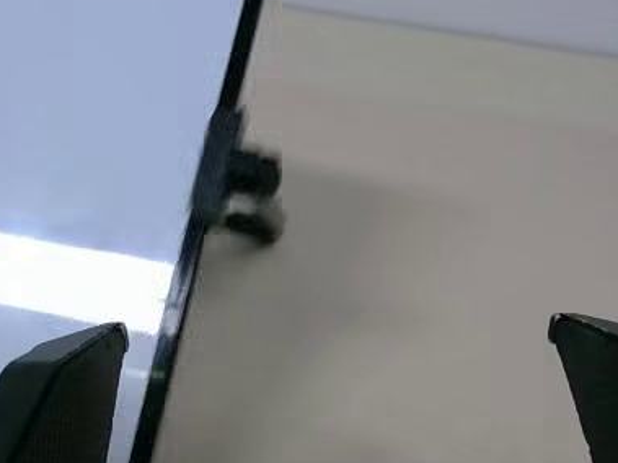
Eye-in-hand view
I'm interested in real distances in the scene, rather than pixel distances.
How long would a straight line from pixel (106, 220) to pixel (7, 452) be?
118 mm
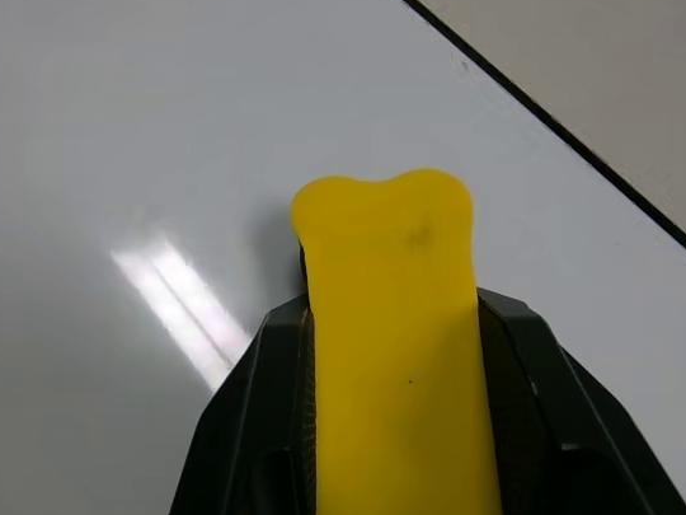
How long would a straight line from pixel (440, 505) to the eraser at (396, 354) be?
24 mm
